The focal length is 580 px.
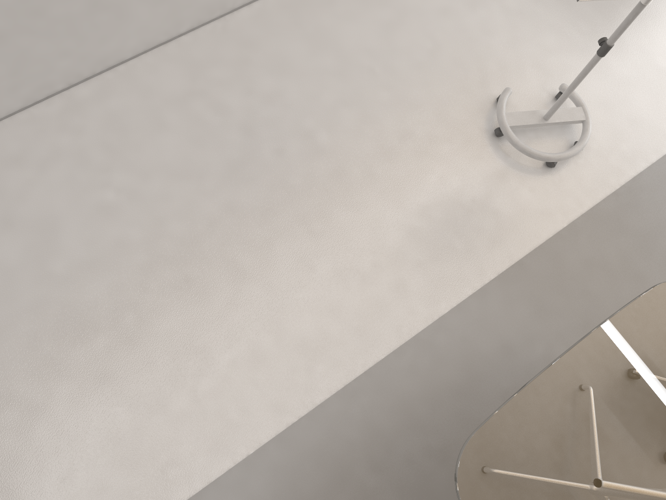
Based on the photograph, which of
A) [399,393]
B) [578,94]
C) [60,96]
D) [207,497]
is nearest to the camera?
[207,497]

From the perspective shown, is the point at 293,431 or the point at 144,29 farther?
the point at 144,29

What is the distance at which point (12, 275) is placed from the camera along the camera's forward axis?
8.89ft

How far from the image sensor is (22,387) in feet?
8.38

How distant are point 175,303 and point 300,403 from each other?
758mm

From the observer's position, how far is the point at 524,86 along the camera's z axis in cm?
340

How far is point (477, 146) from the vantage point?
323cm

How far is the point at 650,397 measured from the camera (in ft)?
6.91

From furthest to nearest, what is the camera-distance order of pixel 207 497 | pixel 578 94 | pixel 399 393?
pixel 578 94 → pixel 399 393 → pixel 207 497

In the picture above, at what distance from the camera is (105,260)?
278cm

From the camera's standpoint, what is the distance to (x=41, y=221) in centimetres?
281

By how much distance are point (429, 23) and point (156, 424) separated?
2698 millimetres

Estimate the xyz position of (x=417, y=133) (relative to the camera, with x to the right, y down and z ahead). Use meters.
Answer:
(0.47, -0.65, 3.21)

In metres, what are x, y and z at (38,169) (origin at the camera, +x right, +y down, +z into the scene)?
(-1.48, -0.40, 2.89)

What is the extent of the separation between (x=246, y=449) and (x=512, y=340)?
138cm

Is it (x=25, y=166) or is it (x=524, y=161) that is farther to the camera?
(x=524, y=161)

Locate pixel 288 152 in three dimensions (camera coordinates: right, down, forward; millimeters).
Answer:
(-238, -520, 3082)

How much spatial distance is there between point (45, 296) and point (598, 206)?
2.88 m

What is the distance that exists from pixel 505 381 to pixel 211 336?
1430 millimetres

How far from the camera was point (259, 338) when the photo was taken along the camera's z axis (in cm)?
274

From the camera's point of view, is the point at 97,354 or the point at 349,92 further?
the point at 349,92

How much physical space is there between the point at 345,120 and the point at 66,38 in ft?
4.74

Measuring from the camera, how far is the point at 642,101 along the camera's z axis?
3457mm
